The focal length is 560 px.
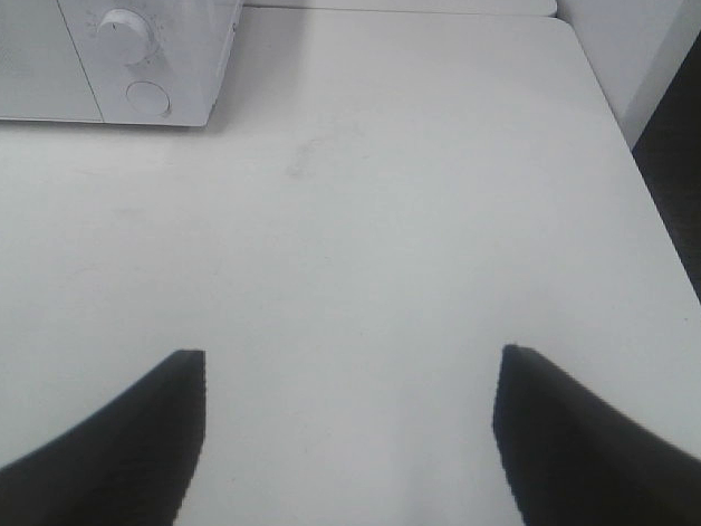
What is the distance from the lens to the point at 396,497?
32.4cm

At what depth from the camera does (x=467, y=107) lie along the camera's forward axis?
0.568 meters

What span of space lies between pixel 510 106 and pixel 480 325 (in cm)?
27.9

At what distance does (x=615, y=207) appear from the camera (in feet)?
1.592

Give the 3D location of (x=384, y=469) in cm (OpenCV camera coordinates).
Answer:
(2.0, 12.1, 33.3)

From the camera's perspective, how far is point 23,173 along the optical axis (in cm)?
47.9

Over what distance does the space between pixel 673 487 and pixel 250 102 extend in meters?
0.540

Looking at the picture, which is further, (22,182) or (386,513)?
(22,182)

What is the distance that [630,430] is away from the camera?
8.5cm

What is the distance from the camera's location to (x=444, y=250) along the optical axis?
44.4 cm

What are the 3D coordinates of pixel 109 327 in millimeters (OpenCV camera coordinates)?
(-164, 44, 386)

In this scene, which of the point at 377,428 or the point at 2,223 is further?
the point at 2,223

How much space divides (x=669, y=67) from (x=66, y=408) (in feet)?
1.867

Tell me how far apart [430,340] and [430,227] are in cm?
10.9

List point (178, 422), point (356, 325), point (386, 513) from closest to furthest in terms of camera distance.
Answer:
point (178, 422), point (386, 513), point (356, 325)

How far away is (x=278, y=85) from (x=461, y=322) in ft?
1.067

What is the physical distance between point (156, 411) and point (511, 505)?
11.24 inches

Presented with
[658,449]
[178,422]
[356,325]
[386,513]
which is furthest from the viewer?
[356,325]

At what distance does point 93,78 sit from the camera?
46.2 cm

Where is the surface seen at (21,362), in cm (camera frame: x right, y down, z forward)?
(-21.2, 6.4, 36.7)

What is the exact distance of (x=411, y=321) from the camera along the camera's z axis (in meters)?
0.400

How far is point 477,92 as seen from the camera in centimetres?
58.6

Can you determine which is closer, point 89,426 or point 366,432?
point 89,426
